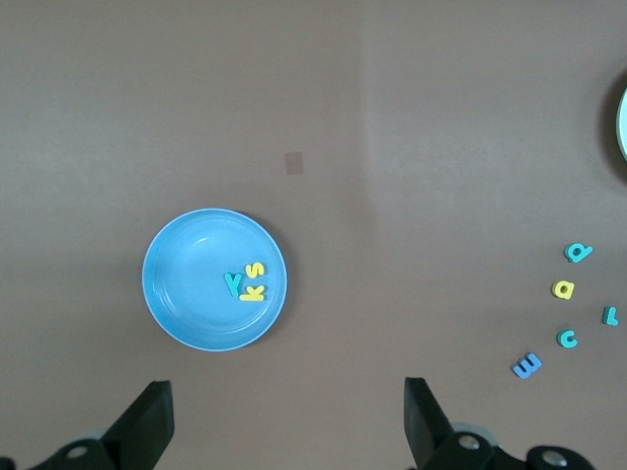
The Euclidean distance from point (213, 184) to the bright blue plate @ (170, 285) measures 6.1 inches.
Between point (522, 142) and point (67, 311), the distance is 27.2 inches.
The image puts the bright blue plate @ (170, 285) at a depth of 21.8 inches.
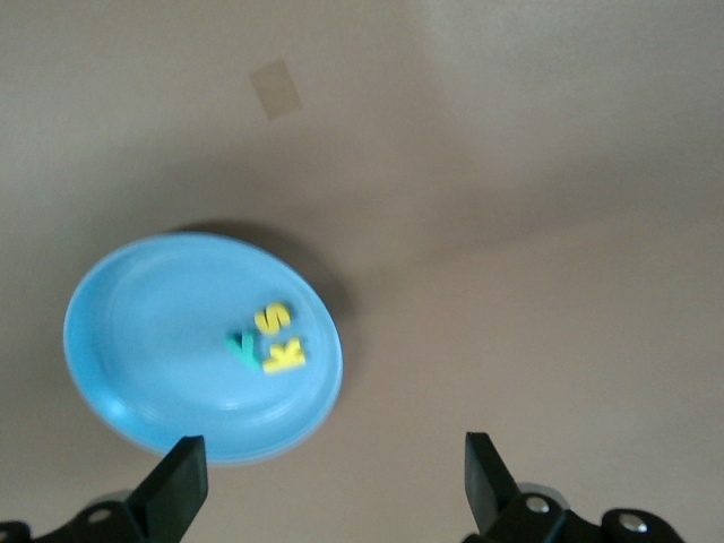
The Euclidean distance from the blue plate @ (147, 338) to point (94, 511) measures 10.0 inches.
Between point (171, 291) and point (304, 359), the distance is 4.4 inches.
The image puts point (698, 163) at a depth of 11.8 inches.
